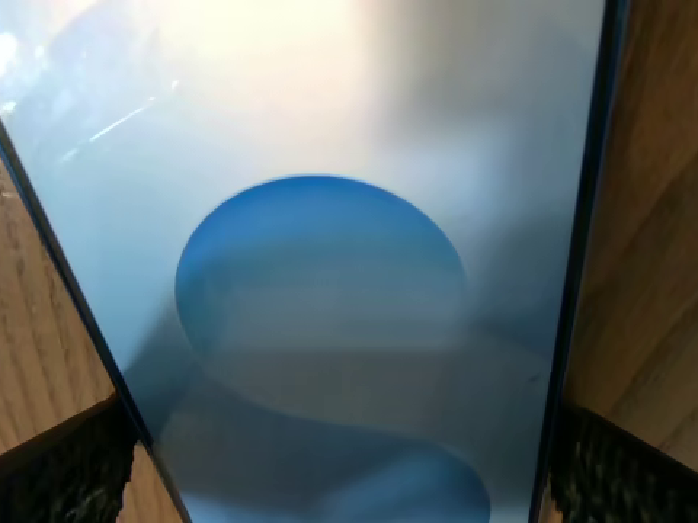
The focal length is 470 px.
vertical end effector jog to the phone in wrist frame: Up by 56 mm.
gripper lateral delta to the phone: Left by 4 mm.
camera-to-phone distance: 62 mm.
